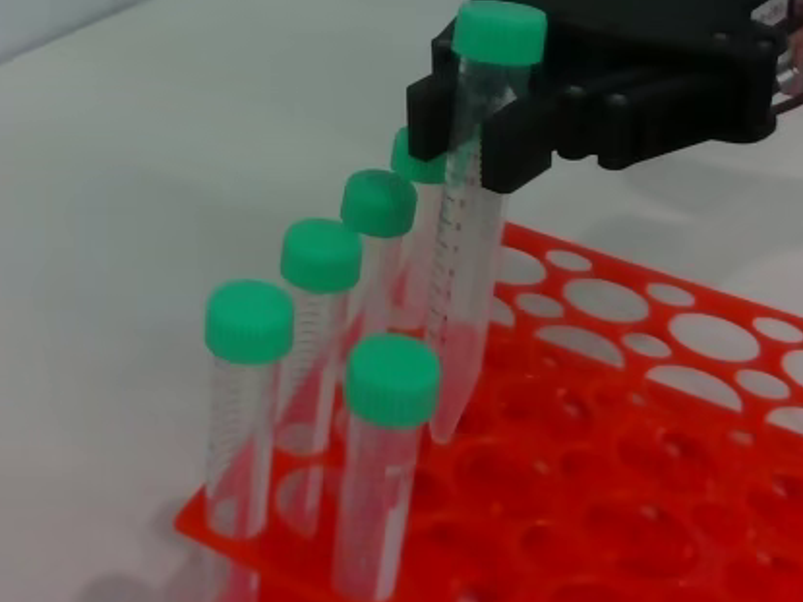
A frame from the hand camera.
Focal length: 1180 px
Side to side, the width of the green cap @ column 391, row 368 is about 20 mm.
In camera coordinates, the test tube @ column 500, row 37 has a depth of 315 mm.
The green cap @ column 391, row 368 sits 259 mm from the camera.
